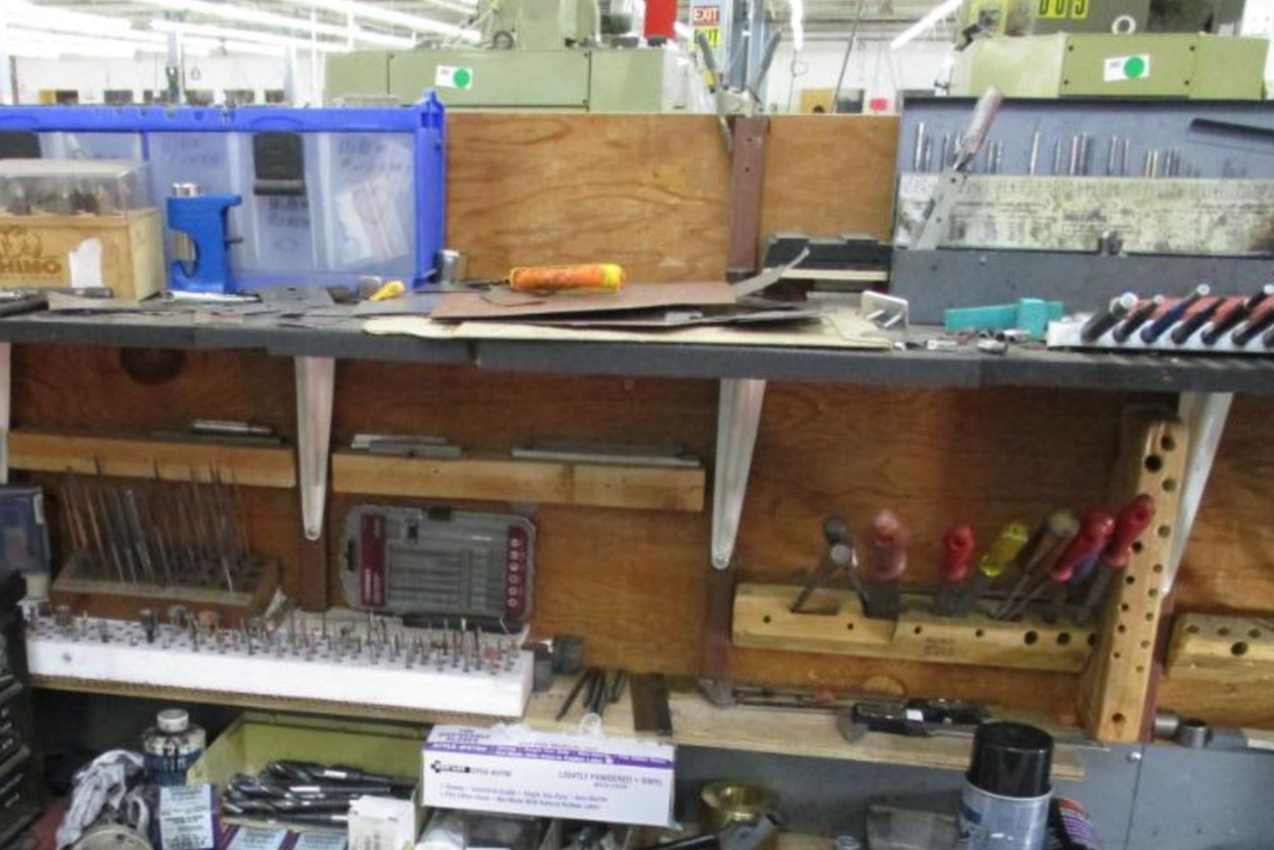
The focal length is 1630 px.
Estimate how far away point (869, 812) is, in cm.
164.2
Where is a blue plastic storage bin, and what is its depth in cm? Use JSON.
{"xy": [218, 156], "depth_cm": 153.0}
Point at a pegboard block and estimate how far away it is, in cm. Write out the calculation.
Pixel: (902, 634)
Edge pixels: (734, 613), (1091, 652)
Size in pixels = √((1091 - 734)² + (652 - 613)²) = 359 px
Physical size ≈ 34.1 cm
Depth = focal length · physical size / size in pixels = 1630 · 34.1 / 359 = 154.8 cm
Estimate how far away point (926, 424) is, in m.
1.58
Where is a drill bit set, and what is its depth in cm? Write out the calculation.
Pixel: (292, 658)
Edge pixels: (25, 637), (529, 676)
Size in pixels = √((529 - 25)² + (676 - 637)²) = 506 px
Physical size ≈ 51.1 cm
Depth = focal length · physical size / size in pixels = 1630 · 51.1 / 506 = 164.6 cm
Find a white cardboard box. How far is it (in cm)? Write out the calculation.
Pixel: (549, 774)
Edge pixels: (421, 763), (674, 784)
Size in pixels = √((674 - 421)² + (784 - 763)²) = 254 px
Physical size ≈ 24.7 cm
Depth = focal length · physical size / size in pixels = 1630 · 24.7 / 254 = 158.5 cm
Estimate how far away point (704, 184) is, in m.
1.57
